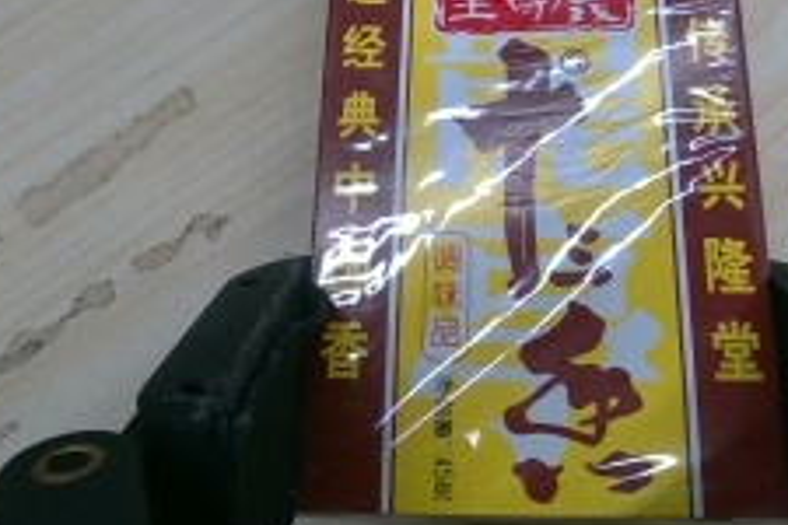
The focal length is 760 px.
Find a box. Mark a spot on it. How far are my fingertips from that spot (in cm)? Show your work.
Where the fingertips would meet: at (530, 316), depth ≈ 11.4 cm
Box: at (544, 383), depth ≈ 8.3 cm
Forward = object depth − fingertip depth = 8.3 − 11.4 = -3.1 cm
Right of the fingertips ≈ -0.1 cm
Down from the fingertips ≈ 0.5 cm
Straight-line distance = √(forward² + right² + down²) = √((-3.1)² + (-0.1)² + 0.5²) = 3.1 cm
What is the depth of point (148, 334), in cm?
13.4
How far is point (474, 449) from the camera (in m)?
0.082
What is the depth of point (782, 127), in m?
0.126
